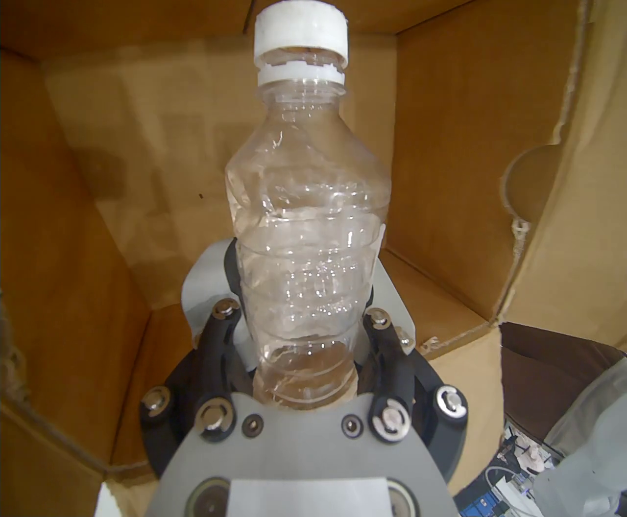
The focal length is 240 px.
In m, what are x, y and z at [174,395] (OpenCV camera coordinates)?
(-0.041, 0.042, 0.071)

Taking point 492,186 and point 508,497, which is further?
point 508,497

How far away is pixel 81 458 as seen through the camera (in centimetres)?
10.5

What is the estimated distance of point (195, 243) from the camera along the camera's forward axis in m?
0.229

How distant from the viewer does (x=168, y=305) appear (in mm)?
249

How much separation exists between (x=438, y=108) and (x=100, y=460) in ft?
1.113

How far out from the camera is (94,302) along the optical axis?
155 millimetres

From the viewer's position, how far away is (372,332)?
0.088m

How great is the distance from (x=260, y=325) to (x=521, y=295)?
0.201 m

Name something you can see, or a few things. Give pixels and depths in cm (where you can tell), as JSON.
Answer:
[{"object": "white cap", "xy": [301, 34], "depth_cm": 6.5}, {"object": "cardboard box", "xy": [440, 146], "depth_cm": 19.9}, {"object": "half-round notch", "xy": [531, 182], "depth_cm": 14.0}, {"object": "clear plastic bottle", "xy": [305, 220]}]

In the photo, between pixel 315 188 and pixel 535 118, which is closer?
pixel 315 188

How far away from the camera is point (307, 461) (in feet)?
0.167

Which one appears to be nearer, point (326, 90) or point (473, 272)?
point (326, 90)

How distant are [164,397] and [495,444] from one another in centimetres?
27.8

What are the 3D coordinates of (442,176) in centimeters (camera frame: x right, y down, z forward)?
(12.4, -7.6, 20.6)

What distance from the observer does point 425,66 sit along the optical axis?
0.188 meters

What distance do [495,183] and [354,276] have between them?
15.4 cm

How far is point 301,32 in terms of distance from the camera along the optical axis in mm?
65
